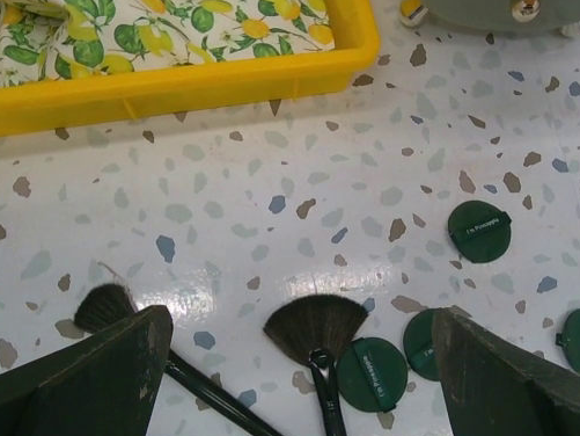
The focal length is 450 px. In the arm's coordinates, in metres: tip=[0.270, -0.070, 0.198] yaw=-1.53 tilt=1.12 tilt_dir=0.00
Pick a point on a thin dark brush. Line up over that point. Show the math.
Thin dark brush: pixel (311, 322)
Spot straight below the gripper: (288, 346)
Offset right in the image ≈ 0.016 m
Offset up in the image ≈ 0.016 m
Image right, in the arm's axes = (cos(yaw), sin(yaw)) = (cos(-1.53), sin(-1.53)) = (0.041, -0.999)
Image up, in the arm's axes = (-sin(yaw), cos(yaw)) = (0.999, 0.041)
Move = offset right × image right + offset up × image up = 0.016 × (0.041, -0.999) + 0.016 × (0.999, 0.041) = (0.017, -0.015) m
Goal = tip + move = (0.270, -0.070) + (0.017, -0.015) = (0.287, -0.085) m
Length of the move = √(0.017² + (-0.015)²) = 0.023 m
Lined up before the move (within 0.02 m)? 0.023 ≥ 0.02, so no
